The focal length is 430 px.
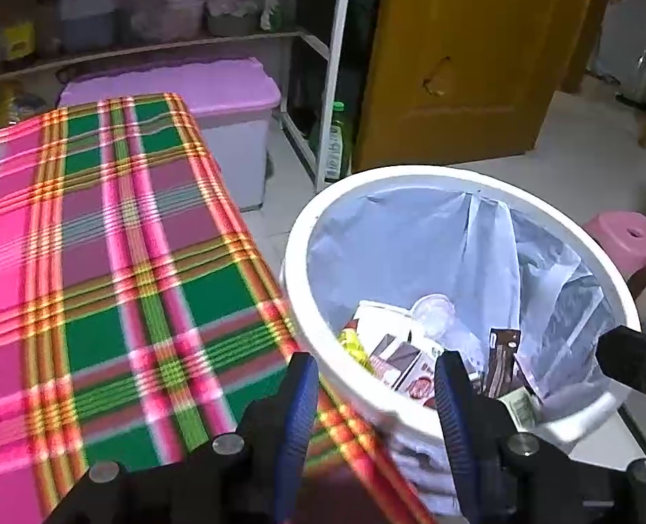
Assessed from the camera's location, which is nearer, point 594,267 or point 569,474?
point 569,474

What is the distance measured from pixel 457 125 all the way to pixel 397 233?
1.068 metres

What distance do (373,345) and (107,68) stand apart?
43.71 inches

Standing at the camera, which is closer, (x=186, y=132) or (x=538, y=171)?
(x=186, y=132)

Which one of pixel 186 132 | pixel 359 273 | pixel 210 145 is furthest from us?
pixel 210 145

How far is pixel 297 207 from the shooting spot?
3.706 ft

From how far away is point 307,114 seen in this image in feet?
4.110

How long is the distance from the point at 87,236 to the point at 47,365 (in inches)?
4.03

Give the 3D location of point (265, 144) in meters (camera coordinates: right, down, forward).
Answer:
(-0.139, -0.273, 0.964)

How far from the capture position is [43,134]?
35.1 cm

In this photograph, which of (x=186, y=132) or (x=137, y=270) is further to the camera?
(x=186, y=132)

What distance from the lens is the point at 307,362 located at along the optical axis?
11.5 centimetres

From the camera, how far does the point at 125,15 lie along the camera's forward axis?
2.991 ft

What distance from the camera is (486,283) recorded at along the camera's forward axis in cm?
36.4

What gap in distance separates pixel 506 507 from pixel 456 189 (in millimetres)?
309

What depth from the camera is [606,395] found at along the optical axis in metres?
0.187

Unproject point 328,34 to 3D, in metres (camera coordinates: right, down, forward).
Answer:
(-0.002, -0.598, 1.007)

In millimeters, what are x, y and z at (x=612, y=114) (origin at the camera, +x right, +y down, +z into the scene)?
(1906, -1001, 2226)

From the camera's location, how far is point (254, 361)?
20.8 centimetres

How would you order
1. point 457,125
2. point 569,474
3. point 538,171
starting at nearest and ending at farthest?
point 569,474 → point 457,125 → point 538,171

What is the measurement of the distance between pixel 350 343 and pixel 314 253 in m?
0.063

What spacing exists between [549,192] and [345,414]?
1442 mm

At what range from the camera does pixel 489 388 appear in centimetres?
29.8
